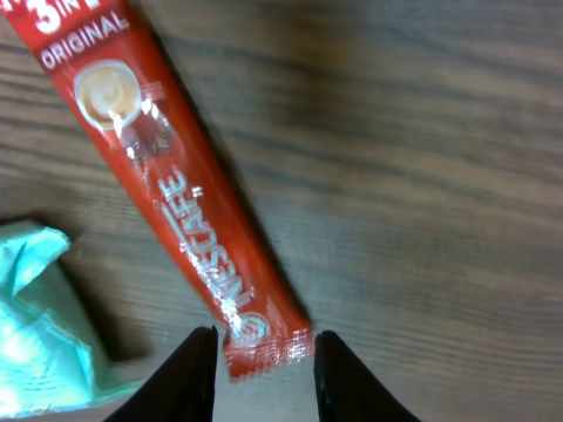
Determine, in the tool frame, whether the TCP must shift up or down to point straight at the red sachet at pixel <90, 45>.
Shift up.
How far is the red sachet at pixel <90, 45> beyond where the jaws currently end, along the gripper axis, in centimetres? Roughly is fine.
That'd be 3 centimetres.
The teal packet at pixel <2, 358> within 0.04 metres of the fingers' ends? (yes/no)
no
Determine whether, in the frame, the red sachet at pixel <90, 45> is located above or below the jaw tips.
The red sachet at pixel <90, 45> appears above the jaw tips in the frame.
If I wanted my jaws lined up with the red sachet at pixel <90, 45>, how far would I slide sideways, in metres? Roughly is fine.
From here, 0.05 metres to the left.
